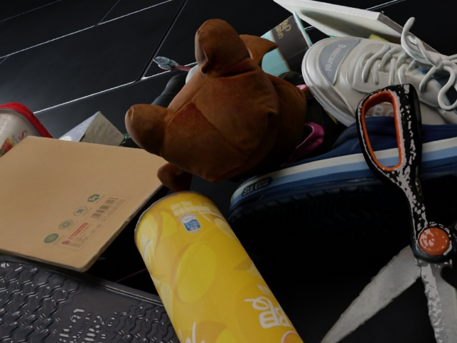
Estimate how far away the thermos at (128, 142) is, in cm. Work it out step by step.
Opposite edges: (182, 72), (99, 258)
Physical size across the view ≈ 22.5 cm
Size in pixels = √((182 - 99)² + (258 - 72)²) = 204 px
Focal length ≈ 650 px
Distance from the camera = focal length · physical size / size in pixels = 650 · 22.5 / 204 = 71.7 cm
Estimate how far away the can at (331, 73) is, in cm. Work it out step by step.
Opposite edges: (380, 37), (336, 119)
Physical size across the view ≈ 9.8 cm
Size in pixels = √((380 - 336)² + (119 - 37)²) = 93 px
Distance from the camera = focal length · physical size / size in pixels = 650 · 9.8 / 93 = 68.5 cm
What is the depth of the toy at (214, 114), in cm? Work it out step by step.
Opposite edges: (276, 44), (160, 181)
Physical size across the view ≈ 14.9 cm
Size in pixels = √((276 - 160)² + (181 - 44)²) = 180 px
Distance from the camera = focal length · physical size / size in pixels = 650 · 14.9 / 180 = 53.8 cm
